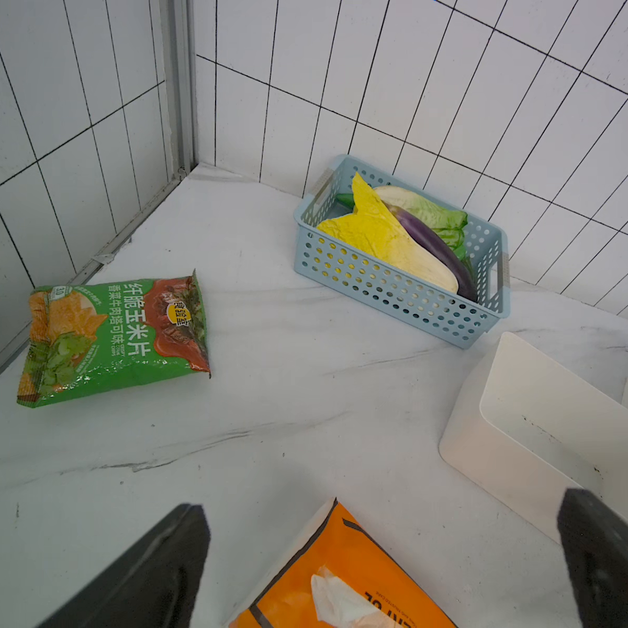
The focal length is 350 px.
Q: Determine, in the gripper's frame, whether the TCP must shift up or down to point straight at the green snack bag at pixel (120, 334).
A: down
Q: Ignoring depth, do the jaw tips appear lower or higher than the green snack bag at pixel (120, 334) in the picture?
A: lower
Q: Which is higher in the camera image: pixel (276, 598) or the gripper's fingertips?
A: the gripper's fingertips
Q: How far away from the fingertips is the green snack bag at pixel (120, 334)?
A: 0.308m
